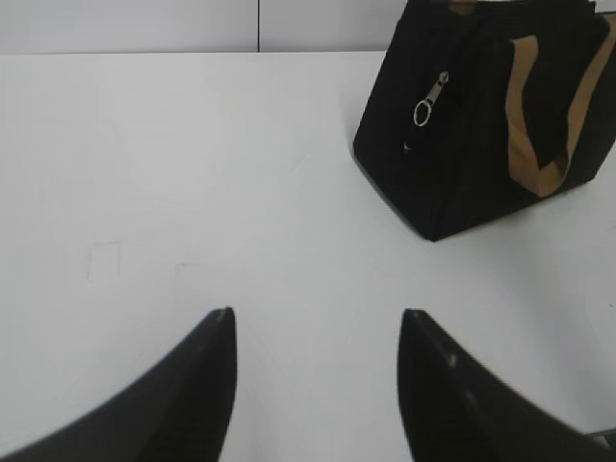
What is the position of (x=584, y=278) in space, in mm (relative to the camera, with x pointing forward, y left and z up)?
(440, -253, -56)

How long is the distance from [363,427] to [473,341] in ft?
0.391

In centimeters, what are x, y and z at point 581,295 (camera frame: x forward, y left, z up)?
(42.6, -24.2, -7.0)

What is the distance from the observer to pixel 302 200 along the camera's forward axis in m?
0.488

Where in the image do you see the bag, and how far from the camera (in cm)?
(481,125), 35.8 cm

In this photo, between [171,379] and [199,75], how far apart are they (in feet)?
1.976

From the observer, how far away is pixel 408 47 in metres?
0.379

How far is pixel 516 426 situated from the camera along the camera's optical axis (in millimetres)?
71

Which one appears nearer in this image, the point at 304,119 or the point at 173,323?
the point at 173,323

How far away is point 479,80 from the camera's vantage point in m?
0.335

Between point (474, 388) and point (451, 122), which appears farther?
point (451, 122)

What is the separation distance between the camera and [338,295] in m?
0.413

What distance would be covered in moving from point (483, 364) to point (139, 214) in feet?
1.109

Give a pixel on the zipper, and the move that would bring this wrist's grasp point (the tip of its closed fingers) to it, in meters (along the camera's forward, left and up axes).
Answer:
[430, 99], offset (0.257, -0.093, 0.127)

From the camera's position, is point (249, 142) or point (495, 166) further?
point (249, 142)

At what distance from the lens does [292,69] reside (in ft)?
2.148

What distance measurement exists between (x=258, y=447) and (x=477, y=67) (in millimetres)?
304

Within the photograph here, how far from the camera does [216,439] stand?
10.1 centimetres

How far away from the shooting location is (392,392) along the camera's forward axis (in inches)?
14.10
